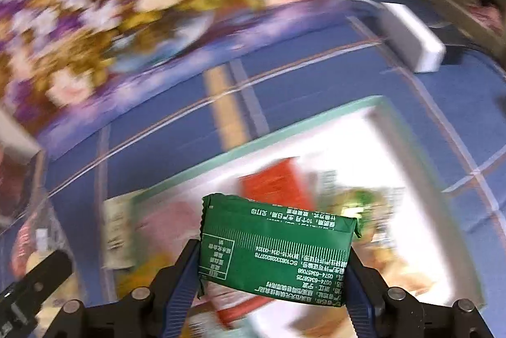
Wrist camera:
**What does the green packet seen at x=273, y=251 measure across, in cm? Digits only.**
3.9

